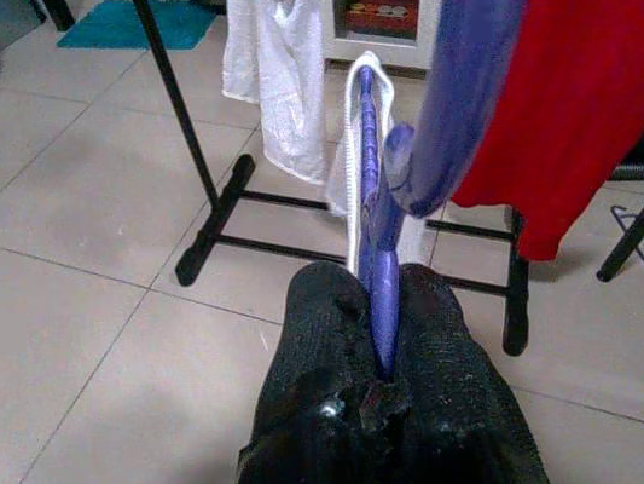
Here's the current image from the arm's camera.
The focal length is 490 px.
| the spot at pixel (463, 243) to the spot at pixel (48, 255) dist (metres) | 0.903 |
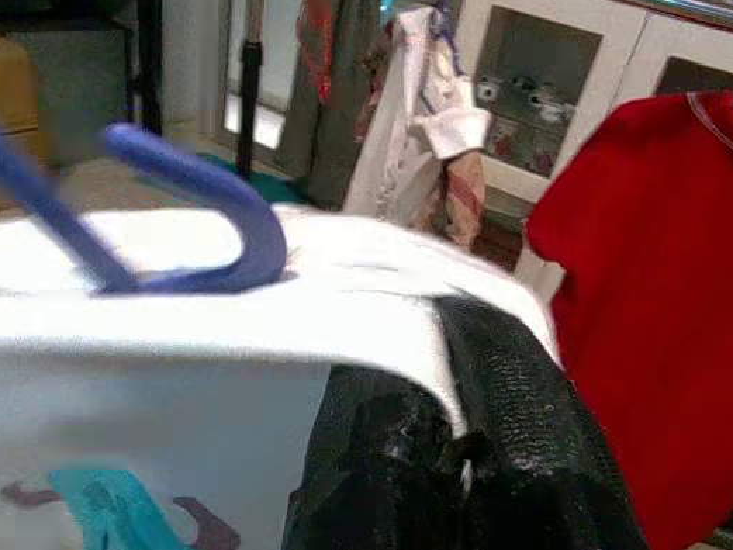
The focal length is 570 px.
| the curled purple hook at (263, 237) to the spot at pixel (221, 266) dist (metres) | 0.012 |
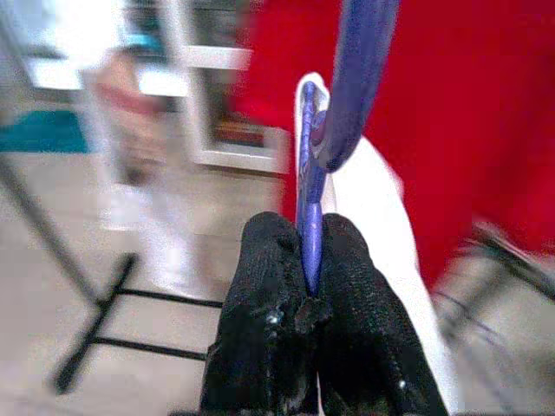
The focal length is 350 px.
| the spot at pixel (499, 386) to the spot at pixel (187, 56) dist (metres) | 1.130 |
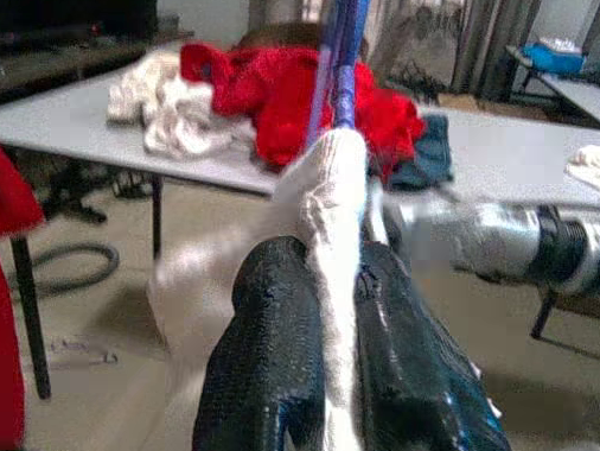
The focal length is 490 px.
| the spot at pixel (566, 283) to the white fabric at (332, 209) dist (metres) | 0.353 |
